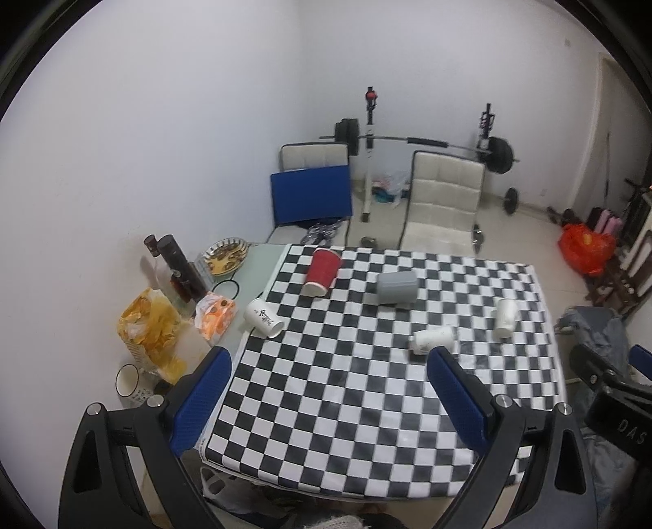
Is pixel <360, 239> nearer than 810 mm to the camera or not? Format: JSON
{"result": false}
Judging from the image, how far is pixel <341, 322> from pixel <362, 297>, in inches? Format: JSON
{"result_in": 3.8}
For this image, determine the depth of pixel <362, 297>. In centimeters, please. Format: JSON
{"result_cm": 68.7}
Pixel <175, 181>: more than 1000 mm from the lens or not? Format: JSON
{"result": false}
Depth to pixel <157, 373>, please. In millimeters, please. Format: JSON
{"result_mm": 449}
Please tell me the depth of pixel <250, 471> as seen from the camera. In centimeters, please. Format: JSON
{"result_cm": 39.6}
